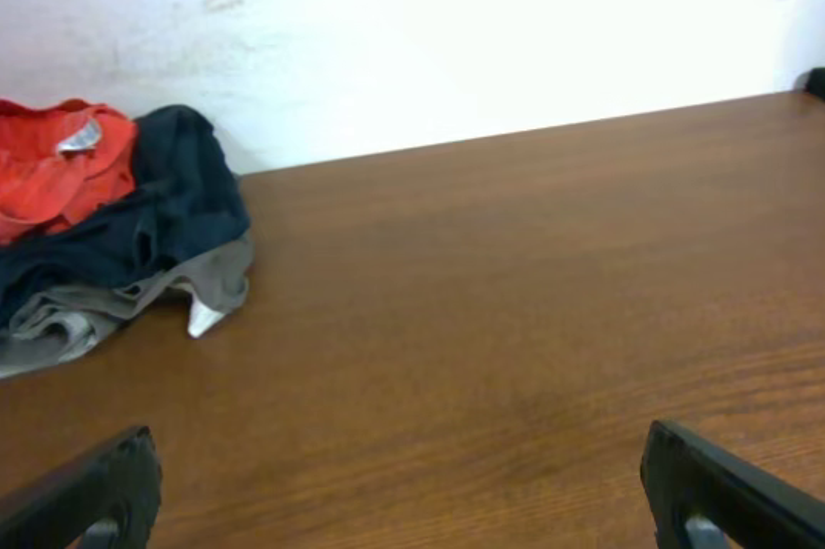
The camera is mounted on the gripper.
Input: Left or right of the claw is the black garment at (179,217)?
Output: Should be left.
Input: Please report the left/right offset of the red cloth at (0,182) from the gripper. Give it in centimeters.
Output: 27.8 cm left, more or less.
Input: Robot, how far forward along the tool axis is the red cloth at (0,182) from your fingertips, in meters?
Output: 0.261 m ahead.
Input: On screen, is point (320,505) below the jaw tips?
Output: Yes.
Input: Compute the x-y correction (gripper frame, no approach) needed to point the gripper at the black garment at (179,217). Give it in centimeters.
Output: Move the gripper 15.8 cm left and 4.7 cm down.
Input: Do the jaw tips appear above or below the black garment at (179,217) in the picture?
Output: The jaw tips appear below the black garment at (179,217) in the picture.
